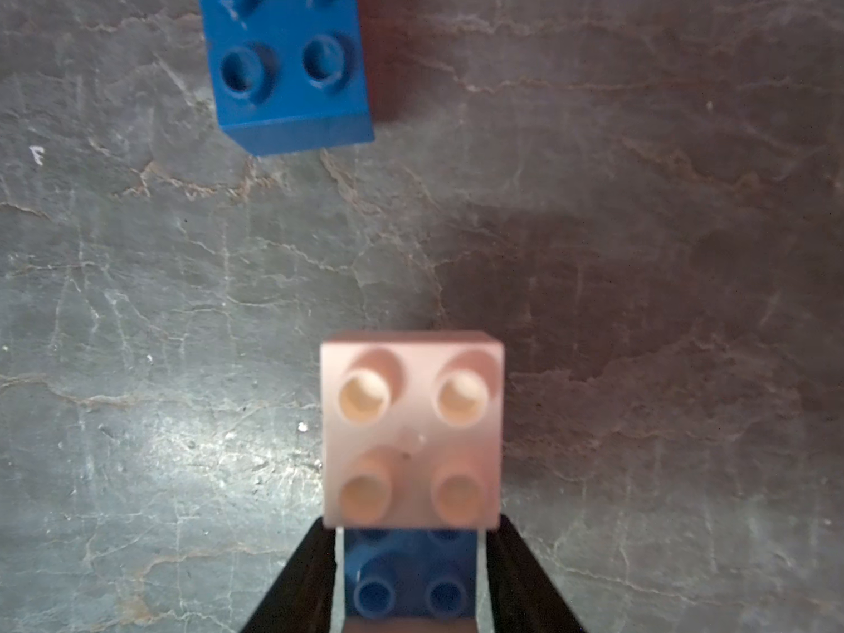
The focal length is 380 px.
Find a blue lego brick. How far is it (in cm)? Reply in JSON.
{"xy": [410, 569], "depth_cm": 8.4}
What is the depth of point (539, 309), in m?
0.122
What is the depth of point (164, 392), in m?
0.124
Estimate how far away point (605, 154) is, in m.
0.116
